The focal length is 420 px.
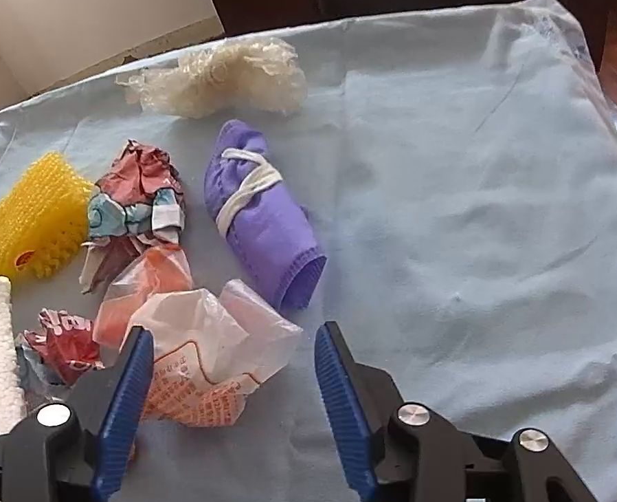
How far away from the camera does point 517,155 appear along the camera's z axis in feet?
0.59

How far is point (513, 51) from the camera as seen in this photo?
21.1 cm

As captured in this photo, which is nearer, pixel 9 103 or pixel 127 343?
pixel 127 343

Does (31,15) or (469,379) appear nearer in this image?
(469,379)

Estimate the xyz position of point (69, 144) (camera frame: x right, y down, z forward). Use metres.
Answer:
(-0.178, -0.080, 0.275)

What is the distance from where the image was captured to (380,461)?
7.2 cm

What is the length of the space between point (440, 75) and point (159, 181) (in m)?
0.17

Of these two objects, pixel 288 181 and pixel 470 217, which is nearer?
pixel 470 217

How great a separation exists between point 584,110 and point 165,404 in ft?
0.72

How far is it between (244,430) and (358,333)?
54mm

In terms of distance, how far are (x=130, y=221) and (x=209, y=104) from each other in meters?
0.10

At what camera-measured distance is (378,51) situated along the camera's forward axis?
0.24 meters

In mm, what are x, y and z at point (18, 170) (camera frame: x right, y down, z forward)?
(-228, -63, 275)

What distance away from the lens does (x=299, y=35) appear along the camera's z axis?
9.97 inches

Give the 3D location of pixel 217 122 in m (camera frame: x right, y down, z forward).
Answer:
(-0.054, -0.078, 0.243)

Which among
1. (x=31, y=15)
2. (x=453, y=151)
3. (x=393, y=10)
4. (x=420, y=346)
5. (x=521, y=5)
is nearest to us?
(x=420, y=346)

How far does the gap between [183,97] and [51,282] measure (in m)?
0.13

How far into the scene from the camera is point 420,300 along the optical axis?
15.4 centimetres

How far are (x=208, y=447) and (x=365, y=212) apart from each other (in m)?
0.12

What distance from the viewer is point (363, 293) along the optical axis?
162mm

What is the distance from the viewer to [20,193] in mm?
200

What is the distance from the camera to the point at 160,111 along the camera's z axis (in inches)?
9.59

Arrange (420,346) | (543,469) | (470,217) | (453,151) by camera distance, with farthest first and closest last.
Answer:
1. (453,151)
2. (470,217)
3. (420,346)
4. (543,469)
